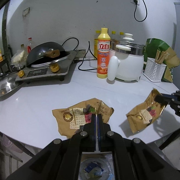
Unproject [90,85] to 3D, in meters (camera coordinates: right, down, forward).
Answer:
(0.003, -0.020, 0.364)

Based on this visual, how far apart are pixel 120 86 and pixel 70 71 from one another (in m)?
0.296

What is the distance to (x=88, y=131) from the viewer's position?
0.083m

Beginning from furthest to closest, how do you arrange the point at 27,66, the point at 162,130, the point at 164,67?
the point at 27,66 > the point at 164,67 > the point at 162,130

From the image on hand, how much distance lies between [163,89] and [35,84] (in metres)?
0.696

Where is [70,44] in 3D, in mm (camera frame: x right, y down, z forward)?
(-169, -388, 635)

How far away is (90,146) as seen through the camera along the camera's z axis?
6.3 centimetres

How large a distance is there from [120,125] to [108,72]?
0.695 ft

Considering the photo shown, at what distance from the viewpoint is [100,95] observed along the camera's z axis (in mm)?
312

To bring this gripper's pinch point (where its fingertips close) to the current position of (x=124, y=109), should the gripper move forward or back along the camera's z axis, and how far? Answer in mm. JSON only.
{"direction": "forward", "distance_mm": 125}

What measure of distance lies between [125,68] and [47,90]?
35.2cm

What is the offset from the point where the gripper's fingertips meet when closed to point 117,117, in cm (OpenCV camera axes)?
(7.1, 3.8, 10.2)

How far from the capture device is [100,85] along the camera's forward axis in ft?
1.180

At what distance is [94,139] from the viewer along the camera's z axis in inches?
2.78

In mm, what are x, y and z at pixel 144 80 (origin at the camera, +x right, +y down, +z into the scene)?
(296, -54, 394)

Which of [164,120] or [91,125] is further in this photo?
[164,120]

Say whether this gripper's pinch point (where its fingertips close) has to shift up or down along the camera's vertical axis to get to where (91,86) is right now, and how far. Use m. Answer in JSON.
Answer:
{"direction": "up", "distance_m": 0.055}

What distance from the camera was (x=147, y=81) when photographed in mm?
388

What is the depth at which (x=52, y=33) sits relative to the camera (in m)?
0.563

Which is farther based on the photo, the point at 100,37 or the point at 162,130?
the point at 100,37

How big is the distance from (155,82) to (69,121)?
0.482m

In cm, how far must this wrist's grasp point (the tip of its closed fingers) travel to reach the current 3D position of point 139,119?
10.4

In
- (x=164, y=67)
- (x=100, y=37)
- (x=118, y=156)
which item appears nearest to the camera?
(x=118, y=156)

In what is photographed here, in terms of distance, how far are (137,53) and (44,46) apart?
0.504 meters

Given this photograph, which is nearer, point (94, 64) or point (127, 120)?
point (127, 120)

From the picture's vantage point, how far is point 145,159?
0.036m

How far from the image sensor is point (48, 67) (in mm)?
360
